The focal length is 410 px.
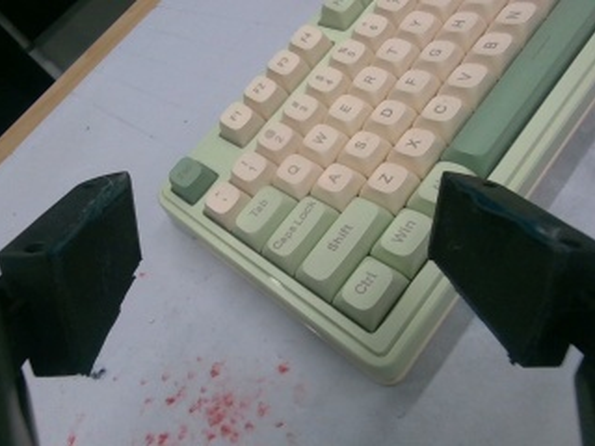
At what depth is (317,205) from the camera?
0.164 metres

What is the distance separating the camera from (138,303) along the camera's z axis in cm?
21.0

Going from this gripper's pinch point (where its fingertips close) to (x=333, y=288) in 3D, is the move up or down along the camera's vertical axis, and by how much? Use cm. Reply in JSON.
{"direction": "down", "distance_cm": 2.8}

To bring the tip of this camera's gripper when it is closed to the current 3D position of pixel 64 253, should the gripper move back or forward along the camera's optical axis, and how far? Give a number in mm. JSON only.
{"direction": "back", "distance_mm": 40}

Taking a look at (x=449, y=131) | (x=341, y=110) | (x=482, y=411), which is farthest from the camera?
(x=341, y=110)

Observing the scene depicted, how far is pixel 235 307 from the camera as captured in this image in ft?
0.619

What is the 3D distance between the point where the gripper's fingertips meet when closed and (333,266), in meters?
0.048

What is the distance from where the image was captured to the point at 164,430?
0.556ft

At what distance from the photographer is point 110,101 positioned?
32.8 cm

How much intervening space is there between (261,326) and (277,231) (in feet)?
0.151

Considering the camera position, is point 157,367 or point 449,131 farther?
point 157,367

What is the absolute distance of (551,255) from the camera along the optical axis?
0.072 metres

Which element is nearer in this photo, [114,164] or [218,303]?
[218,303]

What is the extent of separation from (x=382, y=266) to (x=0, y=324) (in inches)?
4.45

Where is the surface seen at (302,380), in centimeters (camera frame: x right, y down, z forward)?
(0.2, 6.3, 16.2)

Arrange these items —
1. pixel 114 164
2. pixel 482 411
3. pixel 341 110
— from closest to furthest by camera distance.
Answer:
1. pixel 482 411
2. pixel 341 110
3. pixel 114 164

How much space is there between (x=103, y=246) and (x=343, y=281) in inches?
3.53

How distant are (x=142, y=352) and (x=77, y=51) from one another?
161.6 cm

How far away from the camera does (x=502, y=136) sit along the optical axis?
156 mm

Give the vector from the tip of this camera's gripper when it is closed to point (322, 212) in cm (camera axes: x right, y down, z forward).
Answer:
(1.4, 0.0, 5.4)

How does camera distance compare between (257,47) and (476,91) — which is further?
(257,47)

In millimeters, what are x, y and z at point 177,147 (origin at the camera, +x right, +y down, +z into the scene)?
(-81, -51, 265)

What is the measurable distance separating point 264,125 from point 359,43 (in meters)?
0.060

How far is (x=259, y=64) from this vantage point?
0.918 feet

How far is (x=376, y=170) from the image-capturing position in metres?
0.164

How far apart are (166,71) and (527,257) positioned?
312mm

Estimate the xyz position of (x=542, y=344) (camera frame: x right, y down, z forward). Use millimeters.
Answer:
(45, 22, 78)
